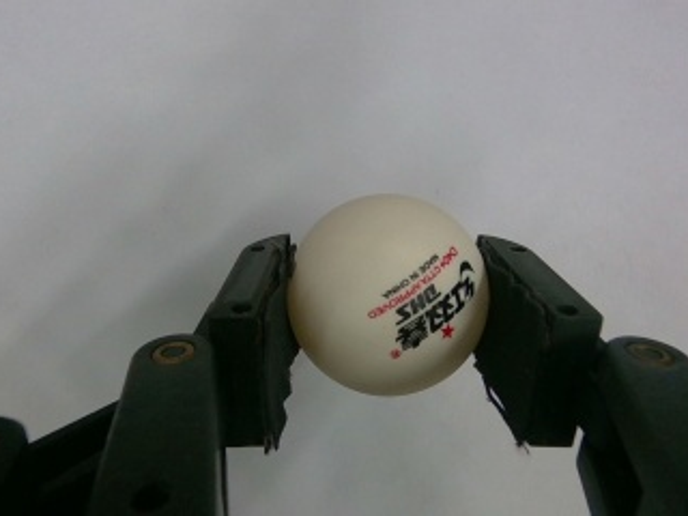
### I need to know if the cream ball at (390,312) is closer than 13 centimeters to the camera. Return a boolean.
true

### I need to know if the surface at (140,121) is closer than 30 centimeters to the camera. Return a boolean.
true

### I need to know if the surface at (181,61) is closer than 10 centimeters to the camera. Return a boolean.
false

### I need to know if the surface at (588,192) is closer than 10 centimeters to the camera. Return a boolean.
false

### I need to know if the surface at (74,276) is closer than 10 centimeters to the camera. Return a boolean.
false

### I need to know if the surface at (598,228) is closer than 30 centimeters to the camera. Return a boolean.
true

